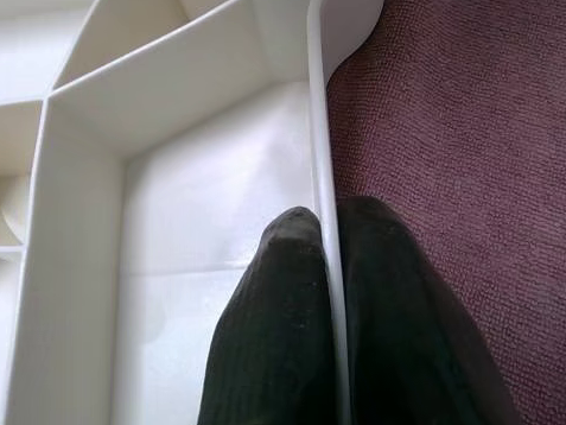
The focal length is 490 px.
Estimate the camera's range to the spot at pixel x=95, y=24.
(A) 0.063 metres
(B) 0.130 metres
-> (B) 0.130 metres
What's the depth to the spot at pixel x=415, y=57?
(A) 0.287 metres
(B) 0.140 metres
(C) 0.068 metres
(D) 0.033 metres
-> (B) 0.140 metres
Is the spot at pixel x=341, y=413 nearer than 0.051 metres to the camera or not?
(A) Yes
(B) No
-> (B) No
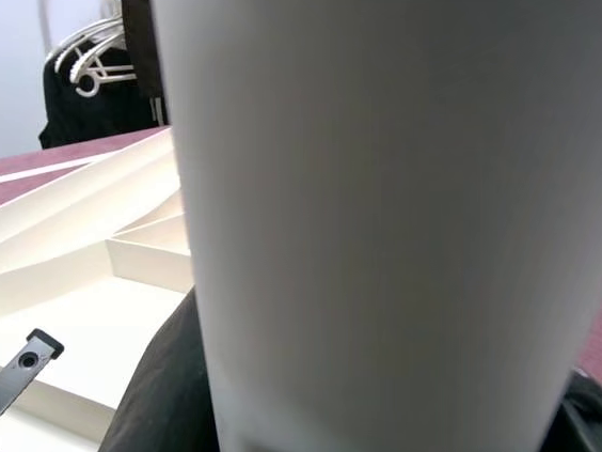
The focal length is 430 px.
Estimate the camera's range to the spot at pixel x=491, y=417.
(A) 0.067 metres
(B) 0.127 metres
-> (A) 0.067 metres
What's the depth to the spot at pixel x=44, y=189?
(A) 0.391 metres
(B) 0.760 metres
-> (A) 0.391 metres
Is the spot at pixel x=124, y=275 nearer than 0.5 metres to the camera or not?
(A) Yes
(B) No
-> (A) Yes
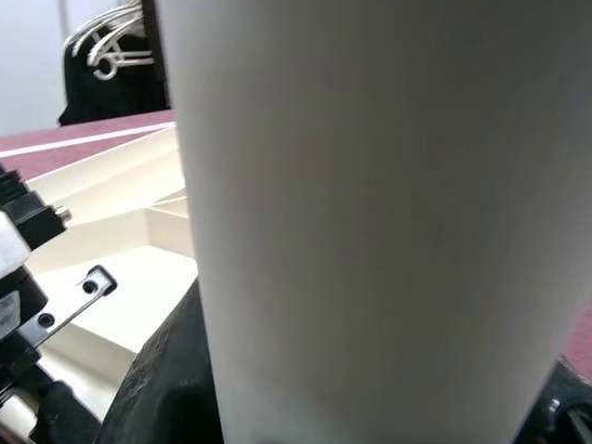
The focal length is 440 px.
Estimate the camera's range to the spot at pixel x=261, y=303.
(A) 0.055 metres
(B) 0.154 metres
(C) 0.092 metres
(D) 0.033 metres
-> (A) 0.055 metres
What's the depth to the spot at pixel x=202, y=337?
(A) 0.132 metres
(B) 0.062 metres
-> (B) 0.062 metres
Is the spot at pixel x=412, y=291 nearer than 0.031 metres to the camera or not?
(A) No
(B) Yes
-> (A) No
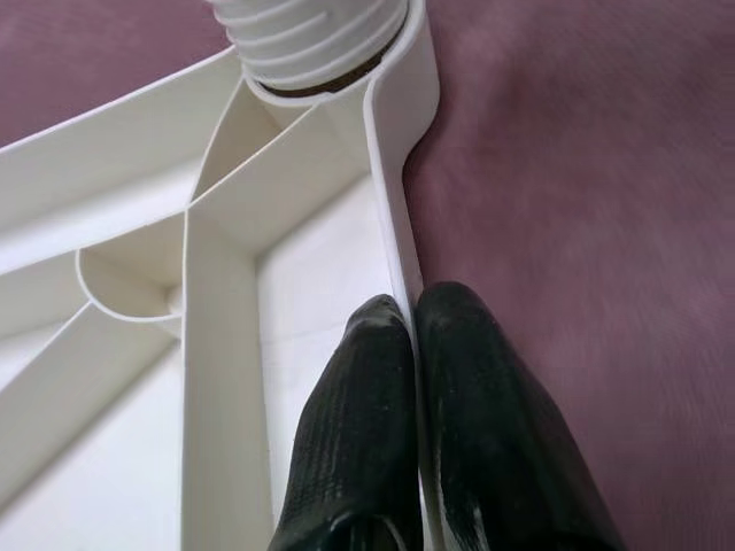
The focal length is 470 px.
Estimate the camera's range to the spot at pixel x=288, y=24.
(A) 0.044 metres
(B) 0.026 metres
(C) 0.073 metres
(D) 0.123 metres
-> (D) 0.123 metres
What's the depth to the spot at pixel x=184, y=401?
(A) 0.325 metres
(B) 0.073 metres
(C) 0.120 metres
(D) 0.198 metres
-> (C) 0.120 metres
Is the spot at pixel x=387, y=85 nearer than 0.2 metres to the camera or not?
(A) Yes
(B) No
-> (A) Yes
